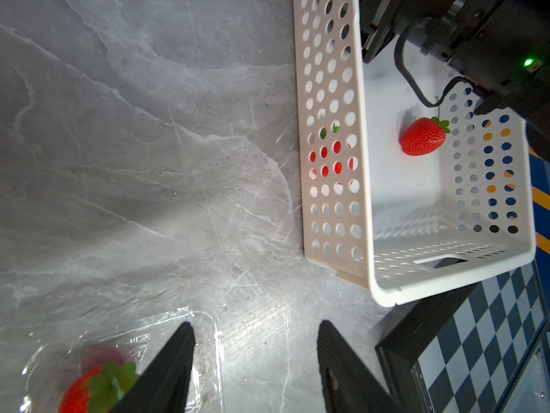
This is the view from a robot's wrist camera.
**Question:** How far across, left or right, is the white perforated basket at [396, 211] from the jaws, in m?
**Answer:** 0.166 m to the right or so.

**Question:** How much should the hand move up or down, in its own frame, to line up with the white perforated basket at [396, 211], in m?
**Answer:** You'd move 0.046 m down.

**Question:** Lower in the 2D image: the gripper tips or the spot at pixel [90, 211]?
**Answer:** In the 2D image, the gripper tips appear lower than the spot at pixel [90, 211].

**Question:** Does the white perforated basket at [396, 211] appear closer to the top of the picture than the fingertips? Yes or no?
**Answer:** Yes.

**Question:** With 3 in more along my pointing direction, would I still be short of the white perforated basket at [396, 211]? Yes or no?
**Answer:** yes

